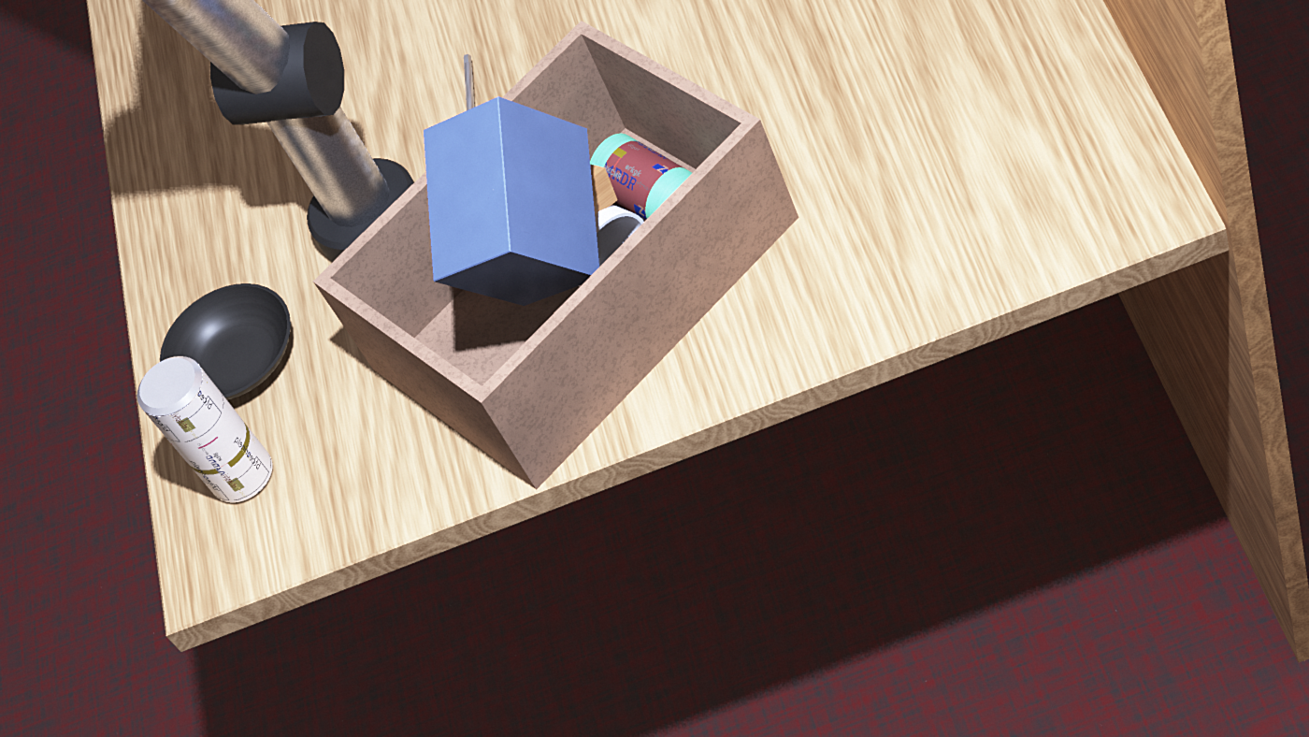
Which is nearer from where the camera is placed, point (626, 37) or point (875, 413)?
point (626, 37)

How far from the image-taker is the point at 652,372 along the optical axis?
1.780 m

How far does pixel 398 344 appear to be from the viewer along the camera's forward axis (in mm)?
1714

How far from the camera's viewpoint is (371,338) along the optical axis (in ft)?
5.809

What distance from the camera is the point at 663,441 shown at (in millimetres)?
1741

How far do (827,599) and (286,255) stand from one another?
2.439 ft

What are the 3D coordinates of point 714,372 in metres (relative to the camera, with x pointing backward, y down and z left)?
(-1.763, 0.003, -0.046)

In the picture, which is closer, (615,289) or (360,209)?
(615,289)

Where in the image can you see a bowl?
[232,336]

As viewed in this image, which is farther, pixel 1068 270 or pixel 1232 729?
pixel 1232 729

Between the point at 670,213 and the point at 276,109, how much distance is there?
1.052 ft

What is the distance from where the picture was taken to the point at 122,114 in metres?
2.126

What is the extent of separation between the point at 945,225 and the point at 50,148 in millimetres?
1745

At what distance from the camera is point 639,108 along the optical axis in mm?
1870

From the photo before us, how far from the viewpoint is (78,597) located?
270.7 cm

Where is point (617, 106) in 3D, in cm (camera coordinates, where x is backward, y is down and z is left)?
(-190.2, -21.4, 3.0)

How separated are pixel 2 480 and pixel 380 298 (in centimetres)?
119.8

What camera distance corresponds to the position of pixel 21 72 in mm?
3273
